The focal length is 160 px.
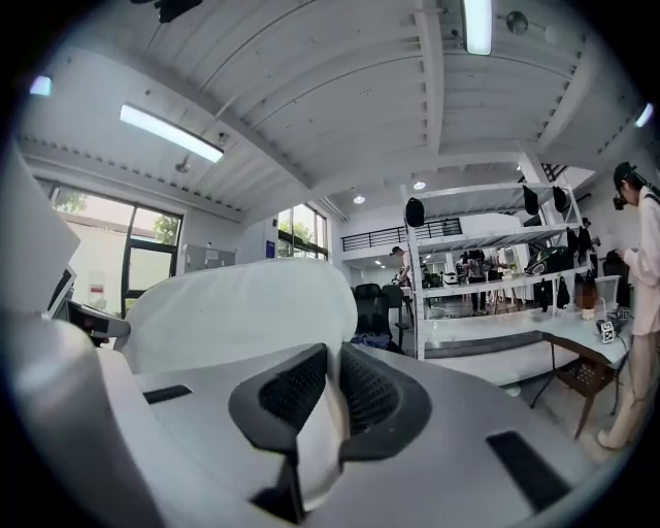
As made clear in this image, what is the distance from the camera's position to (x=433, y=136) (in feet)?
4.854

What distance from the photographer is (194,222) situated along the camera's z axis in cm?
237.7

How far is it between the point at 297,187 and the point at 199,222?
209.3cm

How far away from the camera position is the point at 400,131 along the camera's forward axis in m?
1.584

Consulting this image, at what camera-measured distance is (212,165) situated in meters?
1.776

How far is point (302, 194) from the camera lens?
2.632 meters

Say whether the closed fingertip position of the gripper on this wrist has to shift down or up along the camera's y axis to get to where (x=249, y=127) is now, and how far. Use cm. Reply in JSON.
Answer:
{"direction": "up", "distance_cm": 165.4}

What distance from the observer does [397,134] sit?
5.376ft

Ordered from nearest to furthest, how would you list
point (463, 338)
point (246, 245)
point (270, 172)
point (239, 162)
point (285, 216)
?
1. point (463, 338)
2. point (239, 162)
3. point (270, 172)
4. point (246, 245)
5. point (285, 216)

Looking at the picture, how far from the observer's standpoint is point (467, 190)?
112.3 centimetres

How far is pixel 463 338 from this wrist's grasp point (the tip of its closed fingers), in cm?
154.6

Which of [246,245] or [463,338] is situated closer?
[463,338]

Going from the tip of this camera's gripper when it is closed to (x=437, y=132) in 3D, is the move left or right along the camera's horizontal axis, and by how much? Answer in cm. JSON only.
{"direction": "right", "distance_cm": 124.1}

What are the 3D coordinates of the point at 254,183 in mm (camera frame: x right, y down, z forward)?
(-1432, -1413, 2387)

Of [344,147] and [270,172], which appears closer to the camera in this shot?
[344,147]

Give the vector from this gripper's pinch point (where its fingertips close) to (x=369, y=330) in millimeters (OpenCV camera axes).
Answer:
(418, 761, 1680)

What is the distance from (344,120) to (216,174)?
7.032 feet

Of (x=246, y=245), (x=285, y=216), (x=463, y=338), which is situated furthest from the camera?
(x=285, y=216)

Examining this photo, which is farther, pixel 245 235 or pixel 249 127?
pixel 245 235

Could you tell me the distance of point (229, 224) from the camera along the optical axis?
10.071 feet

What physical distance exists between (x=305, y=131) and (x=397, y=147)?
1302 mm

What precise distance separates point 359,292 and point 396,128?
7.216 feet

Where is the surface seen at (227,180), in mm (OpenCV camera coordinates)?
(-1862, -1418, 2186)

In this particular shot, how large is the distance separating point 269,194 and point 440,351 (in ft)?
12.304

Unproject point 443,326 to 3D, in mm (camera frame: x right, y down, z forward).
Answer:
(1097, 640, 1339)

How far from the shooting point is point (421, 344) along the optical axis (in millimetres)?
1150

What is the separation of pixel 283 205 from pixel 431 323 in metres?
3.035
